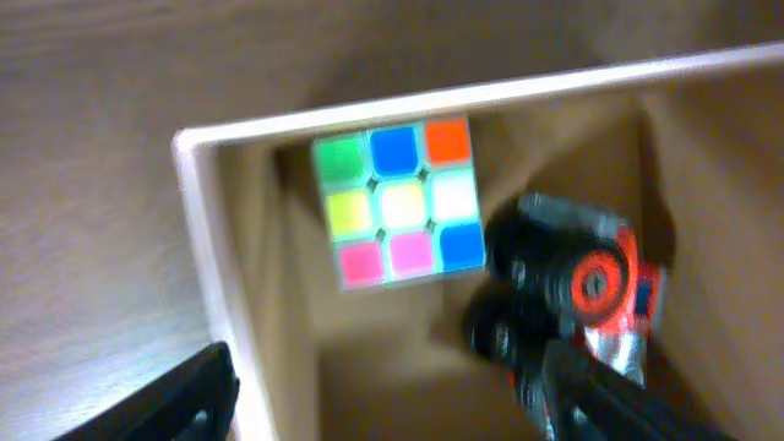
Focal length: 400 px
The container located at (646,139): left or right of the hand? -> Right
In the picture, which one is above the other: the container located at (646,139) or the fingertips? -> The container located at (646,139)
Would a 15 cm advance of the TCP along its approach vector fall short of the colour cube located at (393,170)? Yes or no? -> No
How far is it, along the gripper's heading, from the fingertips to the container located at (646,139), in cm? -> 13.0 cm
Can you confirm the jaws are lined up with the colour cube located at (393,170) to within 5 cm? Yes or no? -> Yes
